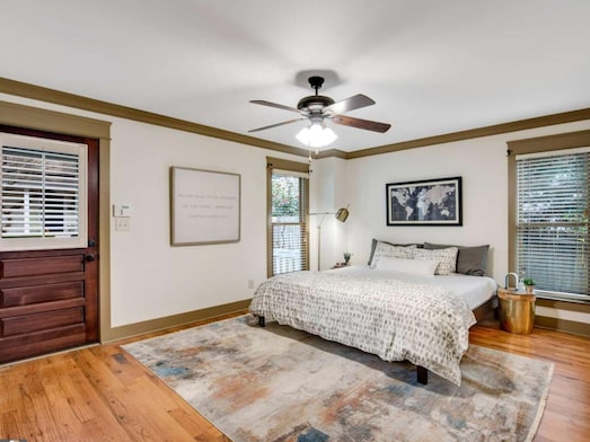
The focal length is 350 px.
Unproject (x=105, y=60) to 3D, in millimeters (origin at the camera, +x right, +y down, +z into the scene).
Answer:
(-1389, -1185, 2658)

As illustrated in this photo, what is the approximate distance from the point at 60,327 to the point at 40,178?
1.41 meters

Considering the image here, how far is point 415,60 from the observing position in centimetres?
252

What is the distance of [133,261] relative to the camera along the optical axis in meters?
3.86

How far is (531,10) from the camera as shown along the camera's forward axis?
1881 millimetres

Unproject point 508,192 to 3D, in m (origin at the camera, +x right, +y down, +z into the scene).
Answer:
(2.58, -0.35, 4.04)

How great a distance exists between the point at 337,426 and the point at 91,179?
10.5ft

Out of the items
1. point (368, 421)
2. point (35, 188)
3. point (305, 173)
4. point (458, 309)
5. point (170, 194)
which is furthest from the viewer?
point (305, 173)

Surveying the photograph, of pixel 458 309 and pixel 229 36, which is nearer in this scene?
pixel 229 36

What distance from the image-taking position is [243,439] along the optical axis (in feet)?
6.64

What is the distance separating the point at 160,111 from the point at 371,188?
3.23m

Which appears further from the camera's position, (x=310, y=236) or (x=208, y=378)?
(x=310, y=236)

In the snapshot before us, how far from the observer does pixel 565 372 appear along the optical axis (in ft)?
8.86

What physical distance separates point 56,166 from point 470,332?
4571 mm

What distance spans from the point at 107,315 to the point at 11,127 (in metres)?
1.92

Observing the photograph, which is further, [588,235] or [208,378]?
[588,235]

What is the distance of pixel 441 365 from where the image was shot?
96.0 inches

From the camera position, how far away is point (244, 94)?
3.26 m

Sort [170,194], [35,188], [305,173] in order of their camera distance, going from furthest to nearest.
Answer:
[305,173], [170,194], [35,188]

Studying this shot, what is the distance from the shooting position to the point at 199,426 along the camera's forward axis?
7.09ft

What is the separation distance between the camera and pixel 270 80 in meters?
2.93

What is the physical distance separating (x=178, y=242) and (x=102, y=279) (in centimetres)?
86

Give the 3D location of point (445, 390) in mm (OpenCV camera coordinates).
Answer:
(1098, 1239, 2463)
